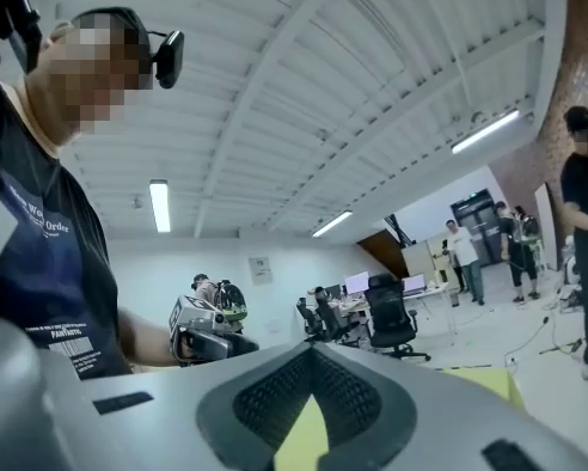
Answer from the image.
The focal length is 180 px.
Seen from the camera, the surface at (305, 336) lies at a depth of 364 cm.
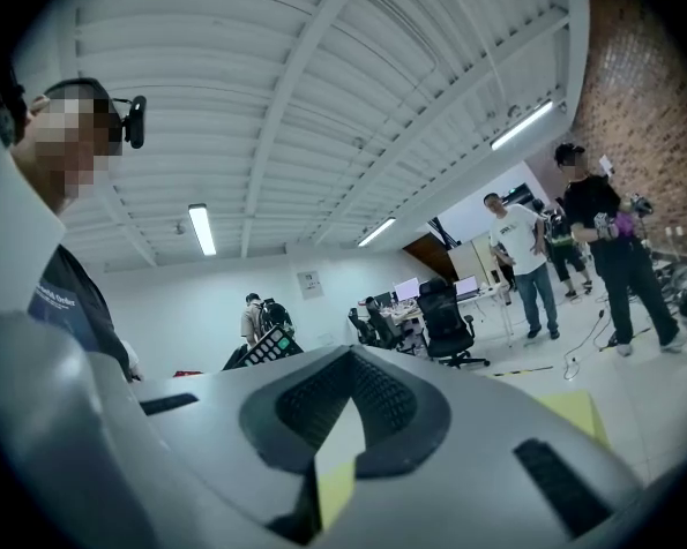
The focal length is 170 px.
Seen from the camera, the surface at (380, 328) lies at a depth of 273 cm.
